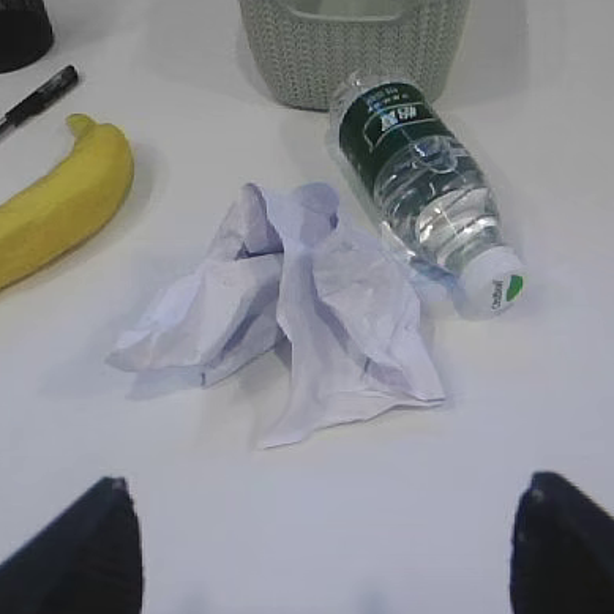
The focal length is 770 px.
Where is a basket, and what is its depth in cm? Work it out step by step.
Pixel: (311, 33)
Edge pixels: (251, 48), (456, 48)
Span in the image = 456 - 251 = 205 px
Actual span ≈ 13.4 cm
Depth = focal length * actual span / span in the image = 770 * 13.4 / 205 = 50.3 cm
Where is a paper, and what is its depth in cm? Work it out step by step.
Pixel: (289, 270)
Edge pixels: (203, 261), (384, 411)
Span in the image = sqrt((384 - 203)^2 + (411 - 261)^2) = 235 px
Actual span ≈ 11.4 cm
Depth = focal length * actual span / span in the image = 770 * 11.4 / 235 = 37.4 cm
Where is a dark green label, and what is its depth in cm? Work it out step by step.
Pixel: (392, 116)
Edge pixels: (347, 158), (425, 101)
Span in the image = sqrt((425 - 347)^2 + (158 - 101)^2) = 97 px
Actual span ≈ 5.5 cm
Depth = focal length * actual span / span in the image = 770 * 5.5 / 97 = 43.7 cm
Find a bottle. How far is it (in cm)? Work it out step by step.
Pixel: (430, 191)
Edge pixels: (384, 225), (471, 157)
Span in the image = sqrt((471 - 384)^2 + (225 - 157)^2) = 110 px
Actual span ≈ 6.0 cm
Depth = focal length * actual span / span in the image = 770 * 6.0 / 110 = 42.0 cm
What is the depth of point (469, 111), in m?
0.534
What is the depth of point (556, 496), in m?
0.106
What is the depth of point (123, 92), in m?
0.558
